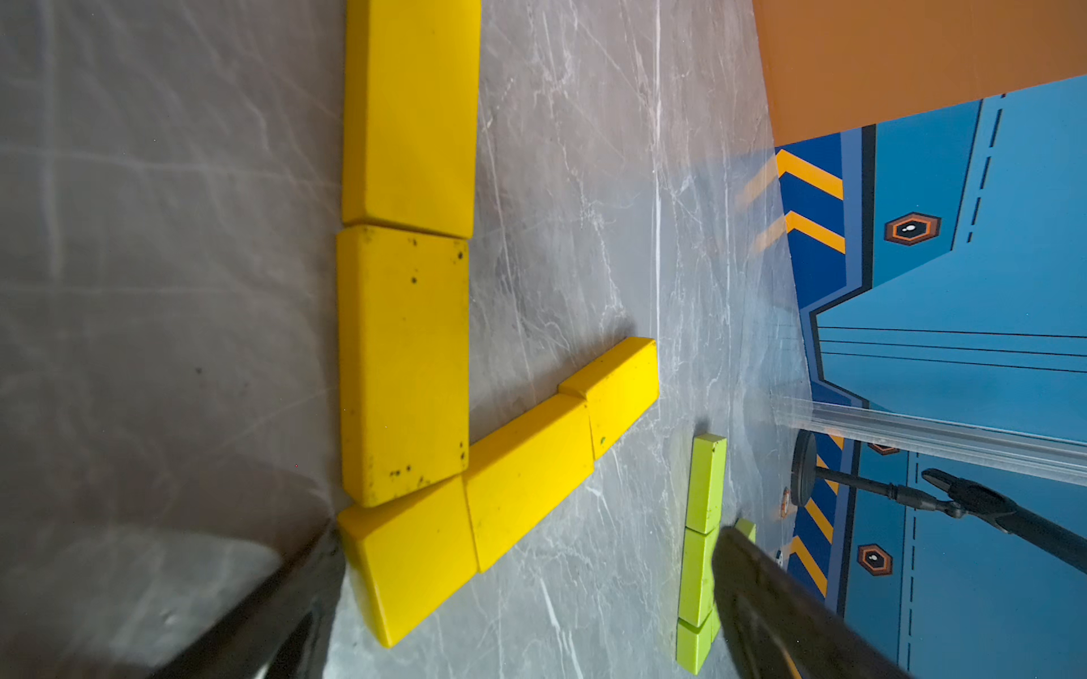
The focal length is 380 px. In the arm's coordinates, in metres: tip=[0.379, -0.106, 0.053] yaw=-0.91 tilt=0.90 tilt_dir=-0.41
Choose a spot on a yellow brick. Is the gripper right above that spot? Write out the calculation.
Yellow brick: pixel (409, 550)
Going straight down, the gripper lands at: (475, 516)
Offset right in the picture ≈ -0.021 m
Offset up in the picture ≈ 0.000 m
Picture right, in the arm's axes = (cos(yaw), sin(yaw)) = (cos(-0.91), sin(-0.91)) = (0.614, -0.790)
Picture up, in the arm's axes = (-sin(yaw), cos(yaw)) = (0.790, 0.614)
Move = offset right × picture right + offset up × picture up = -0.021 × (0.614, -0.790) + 0.000 × (0.790, 0.614) = (-0.013, 0.017) m
New position = tip + move = (0.379, -0.106) + (-0.013, 0.017) = (0.366, -0.089) m
Length of the move = √((-0.013)² + 0.017²) = 0.021 m
Lined up (within 0.02 m)? 0.021 ≥ 0.02, so no
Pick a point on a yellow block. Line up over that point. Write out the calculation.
Yellow block: pixel (402, 272)
Going straight down, the gripper lands at: (475, 516)
Offset right in the picture ≈ -0.021 m
Offset up in the picture ≈ 0.064 m
Picture right, in the arm's axes = (cos(yaw), sin(yaw)) = (cos(-0.91), sin(-0.91)) = (0.614, -0.790)
Picture up, in the arm's axes = (-sin(yaw), cos(yaw)) = (0.790, 0.614)
Move = offset right × picture right + offset up × picture up = -0.021 × (0.614, -0.790) + 0.064 × (0.790, 0.614) = (0.038, 0.056) m
New position = tip + move = (0.379, -0.106) + (0.038, 0.056) = (0.417, -0.050) m
Length of the move = √(0.038² + 0.056²) = 0.068 m
Lined up before moving (within 0.02 m)? 0.068 ≥ 0.02, so no
